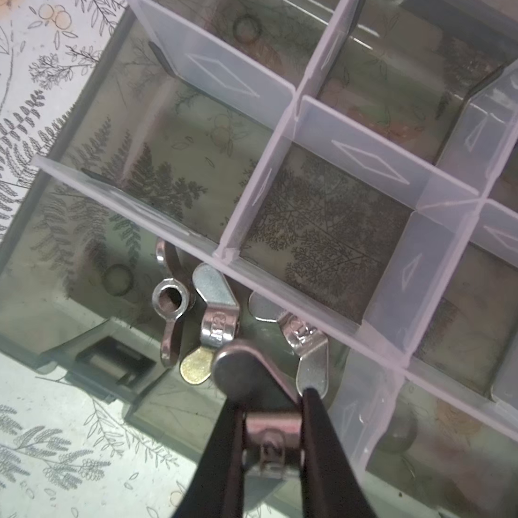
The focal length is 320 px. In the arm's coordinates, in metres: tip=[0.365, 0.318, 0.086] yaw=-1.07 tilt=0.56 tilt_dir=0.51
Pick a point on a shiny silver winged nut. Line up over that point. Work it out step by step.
Shiny silver winged nut: pixel (244, 364)
Where the gripper would land: (270, 410)
Offset right in the image ≈ -0.007 m
Offset up in the image ≈ 0.014 m
Image right, in the arm's axes = (cos(yaw), sin(yaw)) = (cos(-1.07), sin(-1.07)) = (0.480, -0.877)
Image up, in the arm's axes = (-sin(yaw), cos(yaw)) = (0.877, 0.480)
Move = offset right · image right + offset up · image up = -0.007 · (0.480, -0.877) + 0.014 · (0.877, 0.480) = (0.009, 0.013) m
New position = tip + move = (0.365, 0.318) + (0.009, 0.013) = (0.374, 0.331) m
Length of the move = √(0.009² + 0.013²) = 0.016 m
Already lined up (within 0.02 m)? 0.016 < 0.02, so yes
